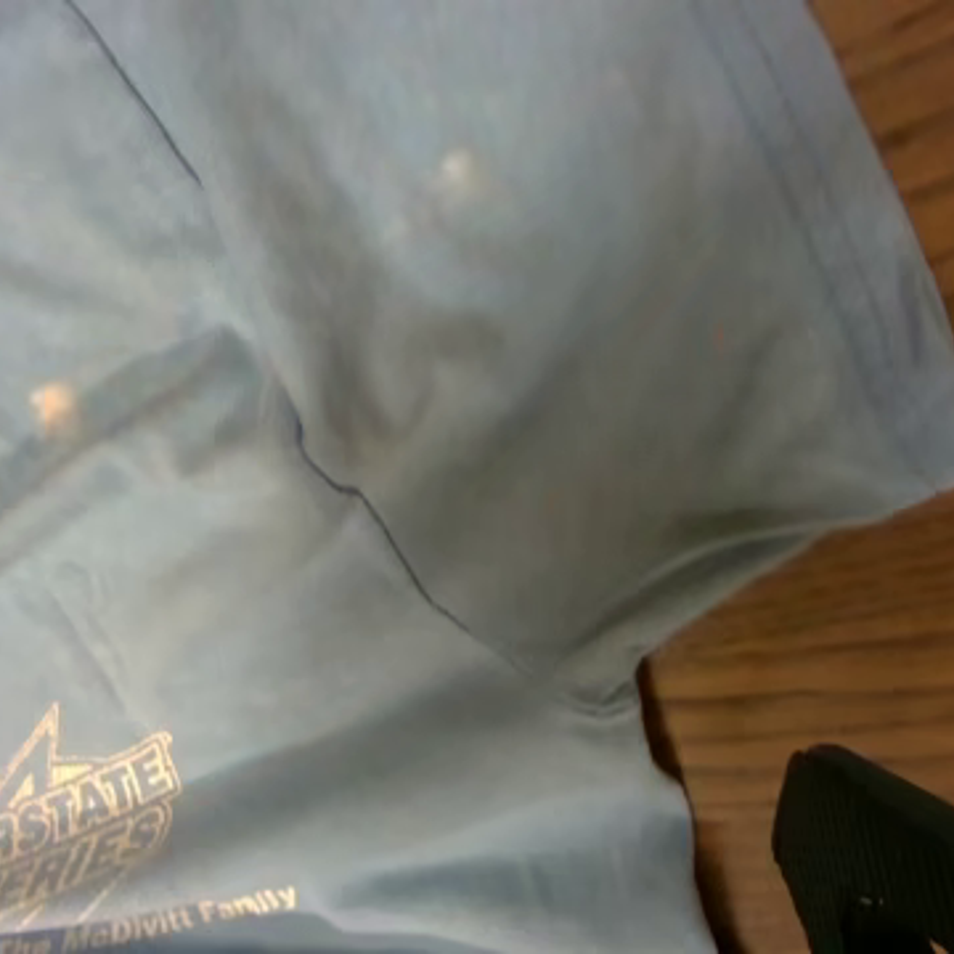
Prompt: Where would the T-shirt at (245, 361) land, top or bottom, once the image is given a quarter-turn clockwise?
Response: top

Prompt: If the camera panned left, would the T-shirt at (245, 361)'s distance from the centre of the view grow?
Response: no

